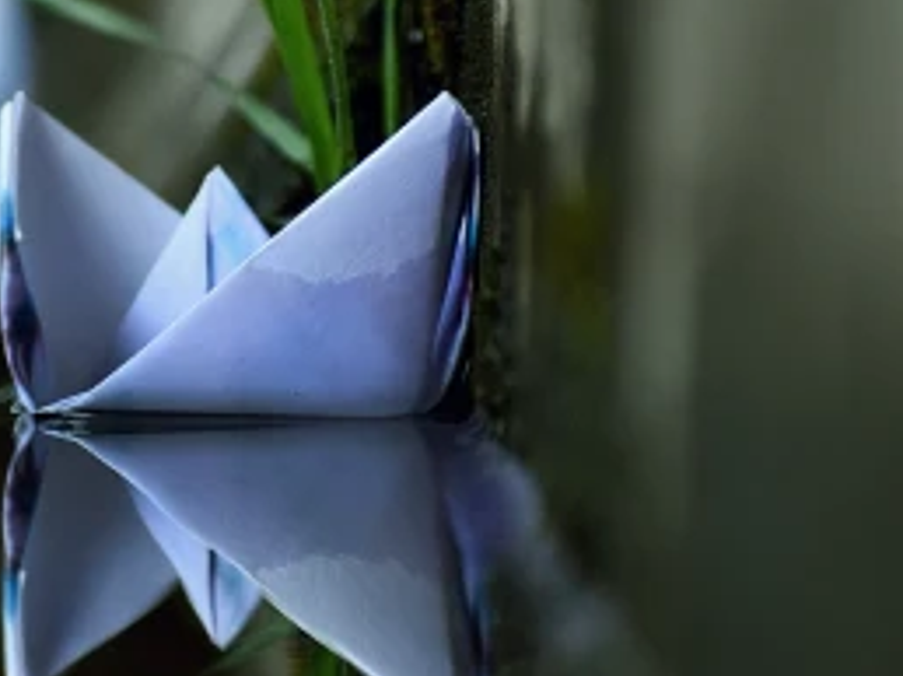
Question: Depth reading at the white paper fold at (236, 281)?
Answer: 39.4 inches

